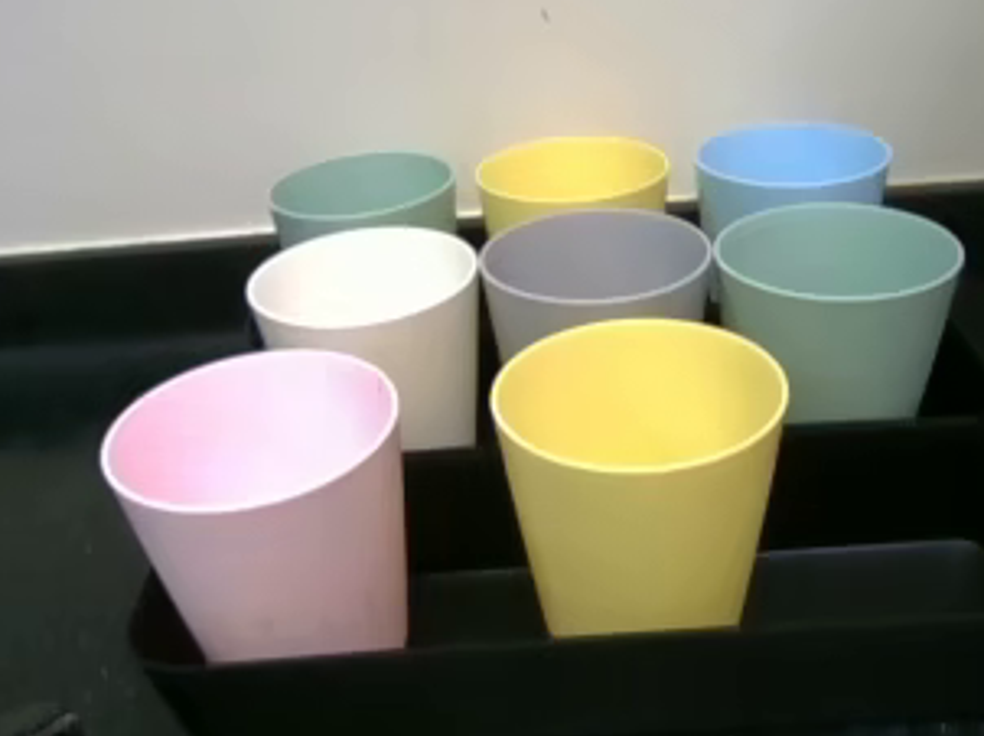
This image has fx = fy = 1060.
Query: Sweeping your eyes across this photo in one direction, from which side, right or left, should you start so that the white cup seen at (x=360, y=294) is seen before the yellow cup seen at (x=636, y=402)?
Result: left
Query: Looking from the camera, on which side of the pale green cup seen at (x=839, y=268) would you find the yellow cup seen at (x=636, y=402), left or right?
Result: left
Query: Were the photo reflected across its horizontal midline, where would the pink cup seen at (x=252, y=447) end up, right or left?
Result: left
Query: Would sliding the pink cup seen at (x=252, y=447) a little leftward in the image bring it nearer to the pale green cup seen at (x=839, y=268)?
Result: no
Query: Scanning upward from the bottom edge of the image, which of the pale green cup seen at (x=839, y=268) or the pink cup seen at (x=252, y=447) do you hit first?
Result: the pink cup
